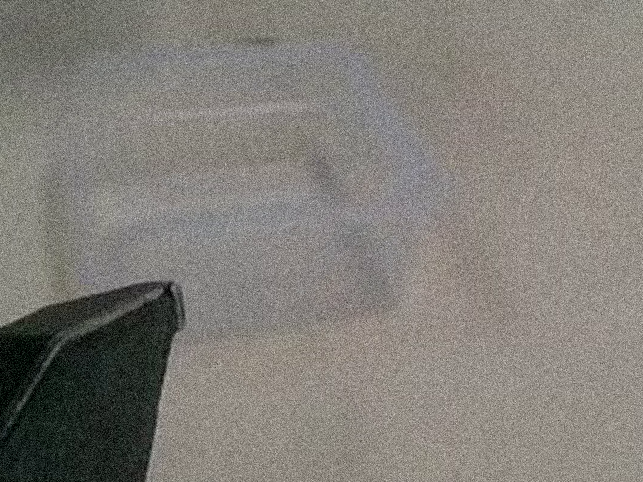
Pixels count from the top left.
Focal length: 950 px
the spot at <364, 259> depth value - 292 millimetres
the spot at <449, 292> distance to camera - 303 millimetres
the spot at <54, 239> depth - 314 millimetres
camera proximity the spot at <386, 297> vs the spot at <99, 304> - the spot at <99, 304>
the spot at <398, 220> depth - 294 millimetres
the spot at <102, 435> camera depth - 82 millimetres
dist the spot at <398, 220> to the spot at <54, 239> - 108 millimetres
